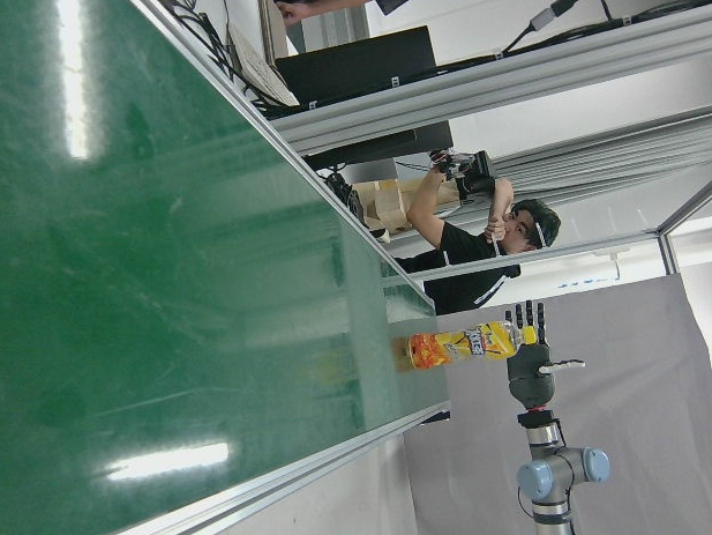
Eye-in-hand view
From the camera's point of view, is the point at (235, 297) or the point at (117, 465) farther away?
the point at (235, 297)

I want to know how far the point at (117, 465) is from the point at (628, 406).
1674 mm

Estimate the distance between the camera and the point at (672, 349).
1567 mm

